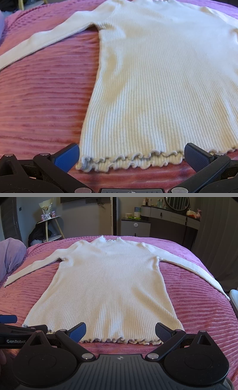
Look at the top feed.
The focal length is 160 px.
camera to the pink ribbed bedspread at (x=21, y=113) distance pls
24.6 centimetres.
Give the range difference of point (x=21, y=92) relative to point (x=72, y=122).
4.7 centimetres.
I want the one farther from the camera, point (x=45, y=22) or point (x=134, y=98).
Point (x=45, y=22).
Depth-wise, which is further back, point (x=193, y=40) or point (x=88, y=128)?
Point (x=193, y=40).
How far from the camera would you say point (x=59, y=110) is?
24.4 centimetres.
need distance point (x=193, y=40) to the pink ribbed bedspread at (x=21, y=113)
39.2 centimetres.
